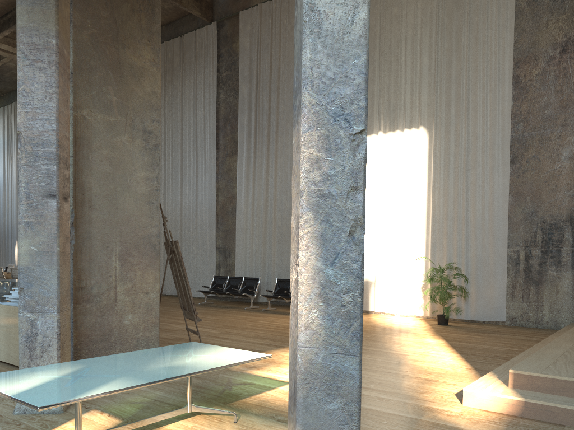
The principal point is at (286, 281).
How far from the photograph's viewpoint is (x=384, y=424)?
3.98 metres

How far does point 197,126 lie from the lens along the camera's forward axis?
52.2 ft

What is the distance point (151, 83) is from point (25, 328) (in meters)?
3.17

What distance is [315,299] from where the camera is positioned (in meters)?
2.39

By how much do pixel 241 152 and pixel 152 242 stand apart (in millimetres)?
9603

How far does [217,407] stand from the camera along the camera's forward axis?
4357 mm

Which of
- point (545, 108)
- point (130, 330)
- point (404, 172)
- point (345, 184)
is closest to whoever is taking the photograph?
point (345, 184)

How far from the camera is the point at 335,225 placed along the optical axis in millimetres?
2381

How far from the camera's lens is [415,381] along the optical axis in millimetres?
5441

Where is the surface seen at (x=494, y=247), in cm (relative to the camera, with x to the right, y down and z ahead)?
(438, -73, 1042)

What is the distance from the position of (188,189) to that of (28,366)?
12709 millimetres

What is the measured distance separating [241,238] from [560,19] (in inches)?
366

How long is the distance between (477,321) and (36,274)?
9.26 m

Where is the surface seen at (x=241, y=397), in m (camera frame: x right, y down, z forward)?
(-0.43, 1.10, 4.69)

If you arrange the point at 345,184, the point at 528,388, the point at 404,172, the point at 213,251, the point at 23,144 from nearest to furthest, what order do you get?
1. the point at 345,184
2. the point at 23,144
3. the point at 528,388
4. the point at 404,172
5. the point at 213,251

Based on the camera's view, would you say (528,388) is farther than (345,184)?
Yes

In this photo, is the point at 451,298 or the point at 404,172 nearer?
the point at 451,298

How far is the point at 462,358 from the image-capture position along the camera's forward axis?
22.2 ft

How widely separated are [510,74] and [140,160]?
327 inches

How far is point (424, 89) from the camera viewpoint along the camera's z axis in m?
11.3

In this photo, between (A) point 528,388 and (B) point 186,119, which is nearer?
(A) point 528,388

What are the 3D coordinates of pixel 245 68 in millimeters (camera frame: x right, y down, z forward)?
(-1217, -6316, 14556)

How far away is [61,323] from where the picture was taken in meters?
4.17
